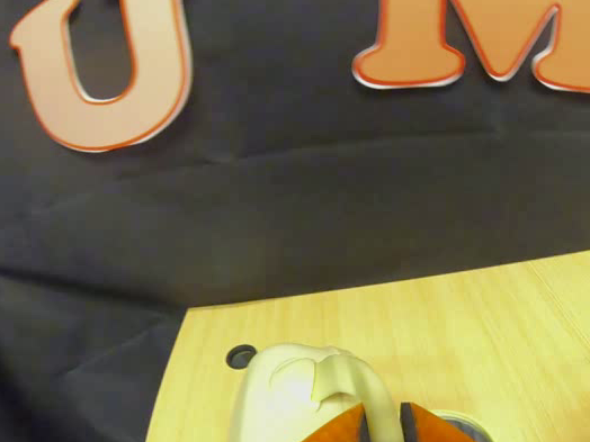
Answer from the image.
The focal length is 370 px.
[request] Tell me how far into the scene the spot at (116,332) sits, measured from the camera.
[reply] Looks like 69.0 centimeters.
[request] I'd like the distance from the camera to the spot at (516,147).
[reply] The spot at (516,147) sits about 40.4 centimeters away.
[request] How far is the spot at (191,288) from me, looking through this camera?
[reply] About 62.5 centimeters from the camera.
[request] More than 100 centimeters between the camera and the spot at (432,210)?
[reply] No.
